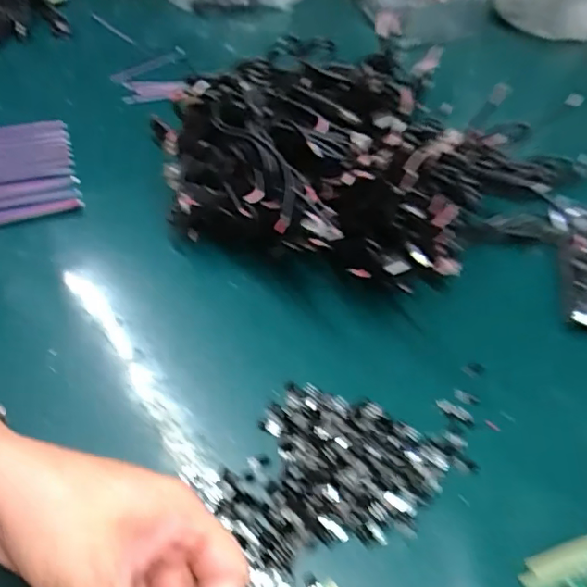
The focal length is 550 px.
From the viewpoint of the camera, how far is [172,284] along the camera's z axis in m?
0.41

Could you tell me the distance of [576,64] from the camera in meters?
0.70

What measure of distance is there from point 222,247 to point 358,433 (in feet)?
0.62

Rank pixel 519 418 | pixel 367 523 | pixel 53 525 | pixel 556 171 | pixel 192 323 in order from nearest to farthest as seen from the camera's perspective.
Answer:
pixel 53 525 → pixel 367 523 → pixel 519 418 → pixel 192 323 → pixel 556 171

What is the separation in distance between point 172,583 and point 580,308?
32.6 cm

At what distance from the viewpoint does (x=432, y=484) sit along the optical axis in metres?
0.31

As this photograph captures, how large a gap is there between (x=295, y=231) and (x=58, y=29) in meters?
0.47

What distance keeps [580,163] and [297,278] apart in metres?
0.28

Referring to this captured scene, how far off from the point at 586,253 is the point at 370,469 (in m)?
0.25

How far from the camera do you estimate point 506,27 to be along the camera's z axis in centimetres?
71.4

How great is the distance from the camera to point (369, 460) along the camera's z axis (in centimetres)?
31.3

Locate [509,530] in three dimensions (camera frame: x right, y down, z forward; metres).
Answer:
(0.112, 0.130, 0.304)

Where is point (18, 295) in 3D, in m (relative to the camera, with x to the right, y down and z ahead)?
(-0.202, 0.003, 0.372)

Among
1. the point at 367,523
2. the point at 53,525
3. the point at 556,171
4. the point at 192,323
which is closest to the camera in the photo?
the point at 53,525

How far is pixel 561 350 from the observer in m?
0.40

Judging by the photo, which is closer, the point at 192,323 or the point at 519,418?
the point at 519,418

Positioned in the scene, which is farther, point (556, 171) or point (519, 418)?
point (556, 171)

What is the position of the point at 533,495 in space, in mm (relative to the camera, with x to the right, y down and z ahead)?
(129, 116, 320)

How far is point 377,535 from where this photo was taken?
11.40 inches

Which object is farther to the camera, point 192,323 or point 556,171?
point 556,171

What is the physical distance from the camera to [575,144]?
58.9 centimetres

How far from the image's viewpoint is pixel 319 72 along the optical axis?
399 millimetres

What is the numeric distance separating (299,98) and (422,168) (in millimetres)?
110
